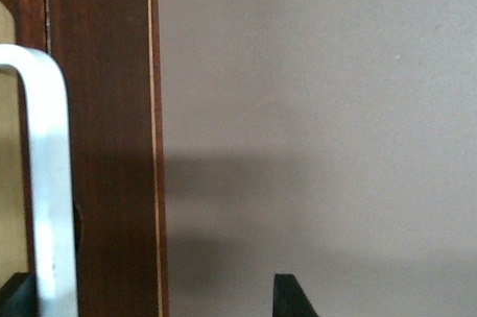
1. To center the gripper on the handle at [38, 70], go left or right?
left
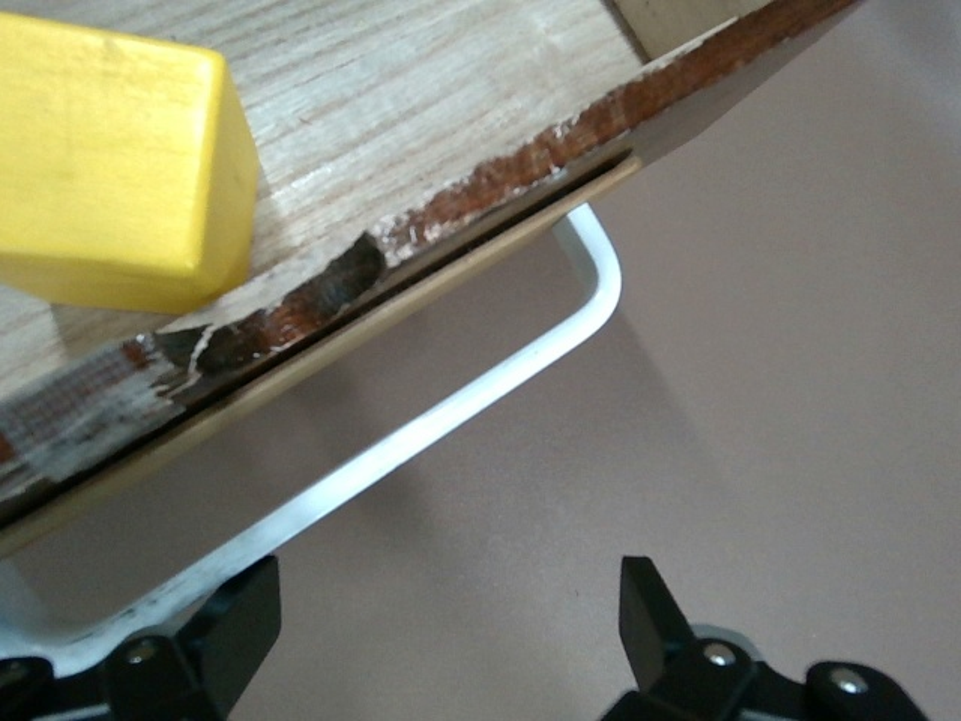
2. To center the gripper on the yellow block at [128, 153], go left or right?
left
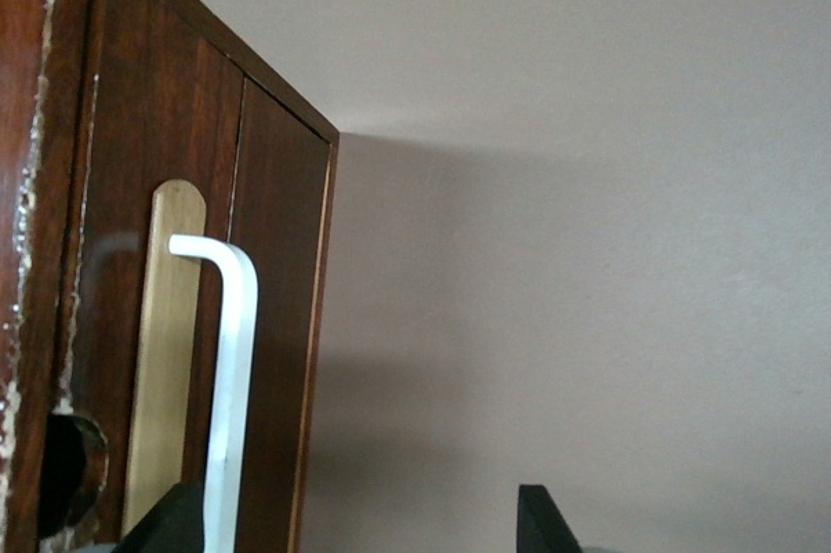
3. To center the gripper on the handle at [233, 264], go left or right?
left
